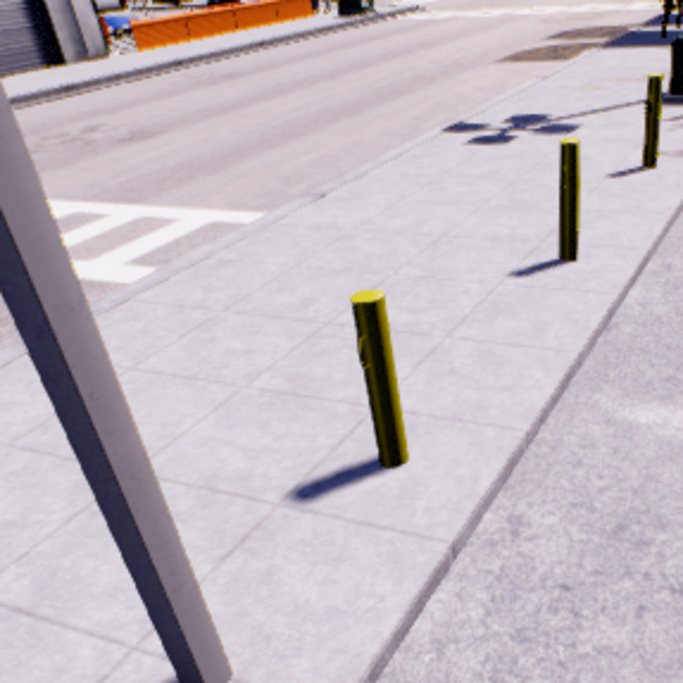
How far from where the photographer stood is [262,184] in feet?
46.5

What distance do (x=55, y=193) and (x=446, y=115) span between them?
8120 millimetres

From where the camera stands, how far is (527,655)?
11.9 feet

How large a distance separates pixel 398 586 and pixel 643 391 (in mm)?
2892

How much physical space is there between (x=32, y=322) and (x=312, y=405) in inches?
135

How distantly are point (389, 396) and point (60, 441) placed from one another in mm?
2789

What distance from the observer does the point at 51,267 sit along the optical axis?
2828mm

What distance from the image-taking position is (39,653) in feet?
13.6

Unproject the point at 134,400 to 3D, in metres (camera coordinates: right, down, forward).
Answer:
(-1.65, 0.55, 6.72)

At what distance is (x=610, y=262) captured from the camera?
26.2ft

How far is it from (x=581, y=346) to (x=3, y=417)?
480cm

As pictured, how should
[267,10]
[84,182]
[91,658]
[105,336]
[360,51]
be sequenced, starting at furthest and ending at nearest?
[267,10] → [360,51] → [84,182] → [105,336] → [91,658]

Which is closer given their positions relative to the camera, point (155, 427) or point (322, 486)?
point (322, 486)

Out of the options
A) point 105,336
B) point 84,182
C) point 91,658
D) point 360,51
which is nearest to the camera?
point 91,658

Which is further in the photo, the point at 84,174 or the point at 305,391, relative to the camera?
the point at 84,174

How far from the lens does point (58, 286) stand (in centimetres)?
285

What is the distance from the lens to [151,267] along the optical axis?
35.4 ft

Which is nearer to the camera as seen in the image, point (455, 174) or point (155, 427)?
point (155, 427)

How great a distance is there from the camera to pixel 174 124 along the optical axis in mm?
20594

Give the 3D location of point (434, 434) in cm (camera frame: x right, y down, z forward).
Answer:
(68, 68, 547)

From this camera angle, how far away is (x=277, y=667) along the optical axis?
371cm

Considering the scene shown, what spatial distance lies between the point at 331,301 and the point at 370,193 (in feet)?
13.1

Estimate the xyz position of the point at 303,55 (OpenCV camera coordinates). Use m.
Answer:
(-1.03, -10.16, 31.45)
